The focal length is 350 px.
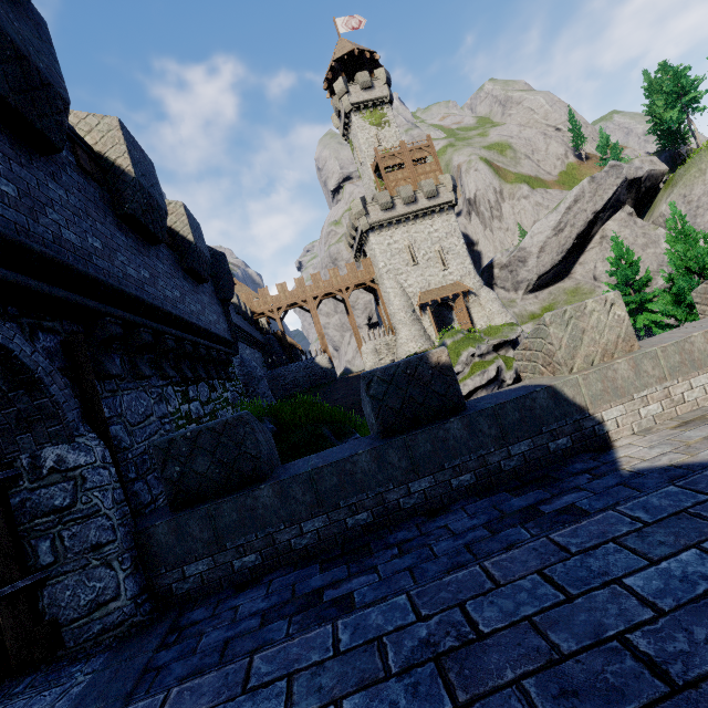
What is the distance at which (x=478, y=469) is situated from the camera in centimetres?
488

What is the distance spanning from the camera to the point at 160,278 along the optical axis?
24.3ft

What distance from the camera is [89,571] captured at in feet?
13.2

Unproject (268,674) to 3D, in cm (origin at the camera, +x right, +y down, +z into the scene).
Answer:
(-35, 132, 146)

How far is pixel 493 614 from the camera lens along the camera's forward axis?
1.40 meters

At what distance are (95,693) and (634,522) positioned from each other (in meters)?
4.59

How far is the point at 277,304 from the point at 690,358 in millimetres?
36938

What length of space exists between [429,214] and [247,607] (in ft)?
131

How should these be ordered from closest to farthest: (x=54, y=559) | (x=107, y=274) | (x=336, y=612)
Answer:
(x=336, y=612), (x=54, y=559), (x=107, y=274)

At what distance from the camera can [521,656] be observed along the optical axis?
1.19m

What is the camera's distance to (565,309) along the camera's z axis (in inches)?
216

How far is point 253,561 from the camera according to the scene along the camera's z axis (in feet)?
14.8

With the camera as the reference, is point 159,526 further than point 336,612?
Yes

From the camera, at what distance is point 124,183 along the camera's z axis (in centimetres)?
621

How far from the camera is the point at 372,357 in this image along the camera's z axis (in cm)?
3903

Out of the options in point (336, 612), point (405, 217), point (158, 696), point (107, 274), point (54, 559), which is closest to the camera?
point (158, 696)

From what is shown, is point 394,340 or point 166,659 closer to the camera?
point 166,659

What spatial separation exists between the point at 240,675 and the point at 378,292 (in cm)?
3999

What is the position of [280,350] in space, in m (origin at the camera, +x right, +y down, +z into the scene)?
(-9.91, -0.52, 47.69)

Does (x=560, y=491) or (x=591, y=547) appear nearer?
(x=591, y=547)

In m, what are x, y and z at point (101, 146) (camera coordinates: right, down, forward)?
(-4.45, -3.65, 6.23)

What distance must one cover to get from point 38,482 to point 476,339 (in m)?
25.1

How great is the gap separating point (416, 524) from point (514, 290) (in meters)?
45.1
